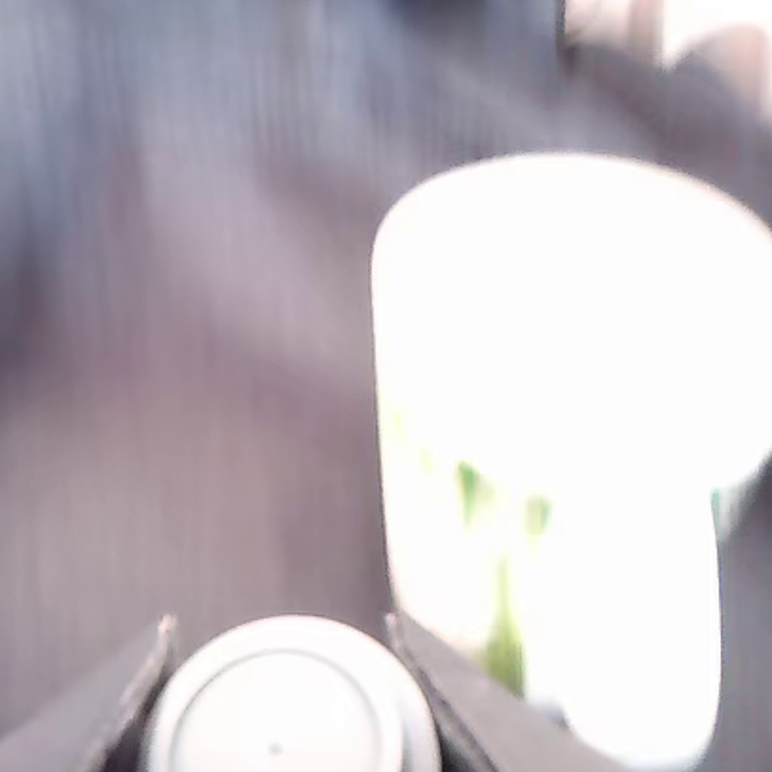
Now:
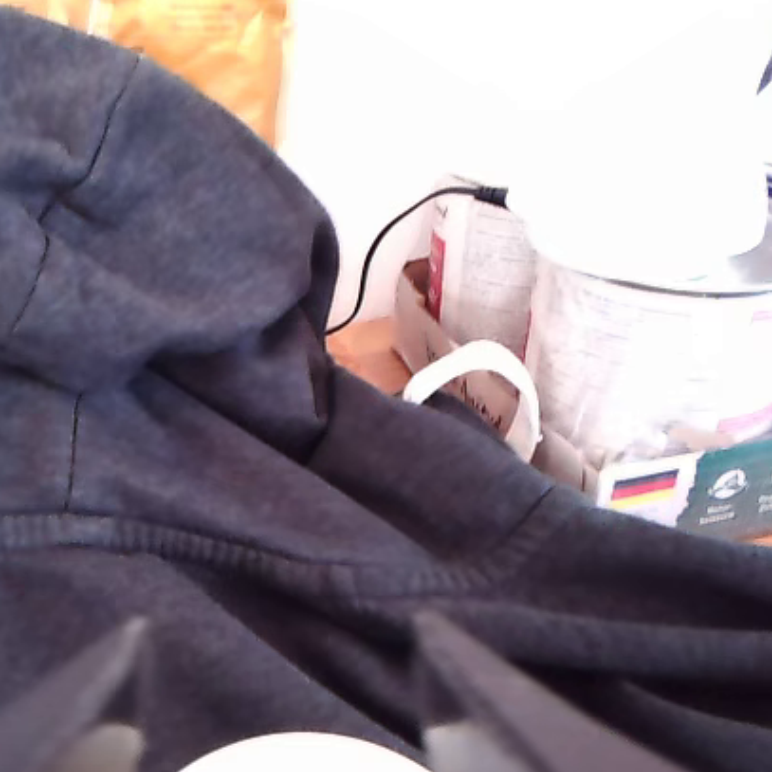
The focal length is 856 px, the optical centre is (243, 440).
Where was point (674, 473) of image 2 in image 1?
out of view
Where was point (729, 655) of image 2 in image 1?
out of view
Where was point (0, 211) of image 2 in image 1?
out of view
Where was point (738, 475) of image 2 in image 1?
out of view
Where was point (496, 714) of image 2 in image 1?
on the gripper
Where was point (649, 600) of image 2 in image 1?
out of view
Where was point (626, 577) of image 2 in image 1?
out of view
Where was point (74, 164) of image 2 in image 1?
out of view
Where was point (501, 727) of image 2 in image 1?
on the gripper
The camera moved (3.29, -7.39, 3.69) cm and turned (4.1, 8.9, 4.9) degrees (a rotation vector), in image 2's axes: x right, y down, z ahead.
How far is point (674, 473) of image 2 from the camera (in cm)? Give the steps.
In image 1: out of view, so can't triangulate
Depth by eye ≈ 32.7 cm
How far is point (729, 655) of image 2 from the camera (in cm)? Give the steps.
In image 1: out of view, so can't triangulate
Depth by eye ≈ 26.8 cm
